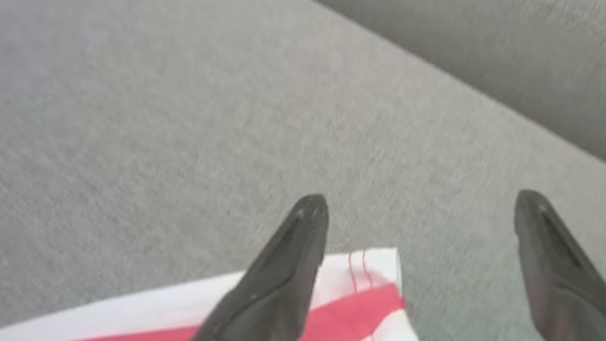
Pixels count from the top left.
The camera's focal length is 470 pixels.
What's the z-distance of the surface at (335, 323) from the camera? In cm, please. 15.3 cm
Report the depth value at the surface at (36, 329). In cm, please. 18.2 cm
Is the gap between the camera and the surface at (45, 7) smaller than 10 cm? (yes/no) no
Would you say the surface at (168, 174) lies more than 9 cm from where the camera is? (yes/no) yes
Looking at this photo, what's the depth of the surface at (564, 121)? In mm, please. 317 mm
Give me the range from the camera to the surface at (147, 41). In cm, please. 25.1 cm
